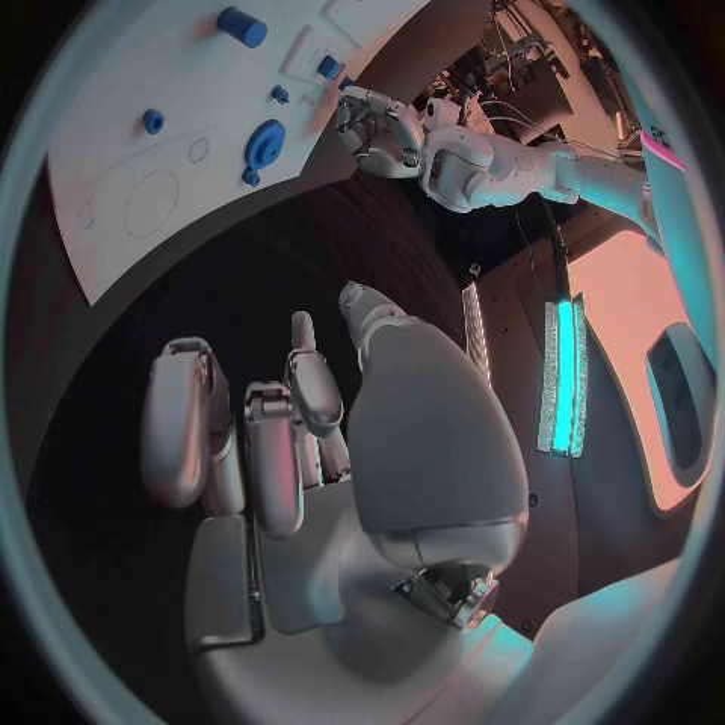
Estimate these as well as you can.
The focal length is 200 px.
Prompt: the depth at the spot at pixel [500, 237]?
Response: 2.1 meters

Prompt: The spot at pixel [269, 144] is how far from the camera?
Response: 0.2 meters

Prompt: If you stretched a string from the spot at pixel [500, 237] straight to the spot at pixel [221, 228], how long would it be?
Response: 3.1 meters

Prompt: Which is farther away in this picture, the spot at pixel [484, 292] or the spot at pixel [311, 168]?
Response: The spot at pixel [484, 292]

